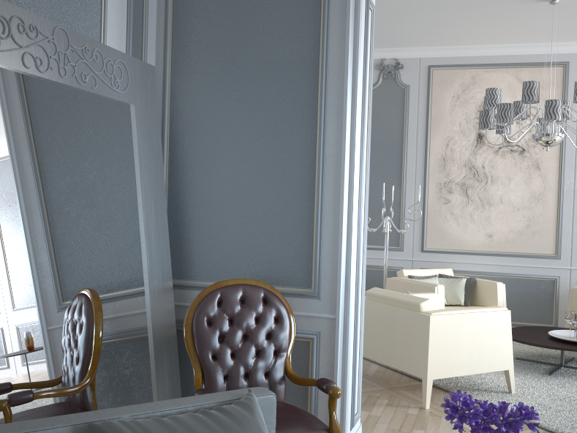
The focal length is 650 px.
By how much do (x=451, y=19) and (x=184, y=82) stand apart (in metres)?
3.04

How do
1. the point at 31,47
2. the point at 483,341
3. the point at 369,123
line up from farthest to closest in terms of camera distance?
the point at 483,341 > the point at 369,123 > the point at 31,47

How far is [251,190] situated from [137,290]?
0.69 metres

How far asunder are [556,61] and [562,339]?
2.77m

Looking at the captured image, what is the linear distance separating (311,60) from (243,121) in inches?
16.7

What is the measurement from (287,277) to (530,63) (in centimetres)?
420

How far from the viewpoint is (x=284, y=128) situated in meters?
2.99

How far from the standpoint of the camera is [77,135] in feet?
8.12

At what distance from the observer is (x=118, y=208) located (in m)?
2.71

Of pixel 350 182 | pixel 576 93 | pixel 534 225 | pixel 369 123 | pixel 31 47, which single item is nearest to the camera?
pixel 31 47

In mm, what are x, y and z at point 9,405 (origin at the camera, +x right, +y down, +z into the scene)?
(-863, 585, 2022)

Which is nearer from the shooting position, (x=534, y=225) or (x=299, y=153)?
(x=299, y=153)

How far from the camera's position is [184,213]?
315cm

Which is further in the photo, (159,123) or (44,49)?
(159,123)

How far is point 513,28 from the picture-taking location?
5.55m

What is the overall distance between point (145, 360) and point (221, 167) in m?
0.95

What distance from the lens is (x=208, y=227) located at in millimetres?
3111

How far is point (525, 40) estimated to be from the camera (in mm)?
5913

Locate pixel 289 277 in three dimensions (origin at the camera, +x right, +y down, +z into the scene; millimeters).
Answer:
(4, 282, 2991)

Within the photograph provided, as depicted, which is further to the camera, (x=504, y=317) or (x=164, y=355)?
(x=504, y=317)

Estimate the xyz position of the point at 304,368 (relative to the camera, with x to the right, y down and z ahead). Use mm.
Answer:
(74, 697, 2969)

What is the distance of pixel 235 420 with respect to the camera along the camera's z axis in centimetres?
150

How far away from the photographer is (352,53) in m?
2.91
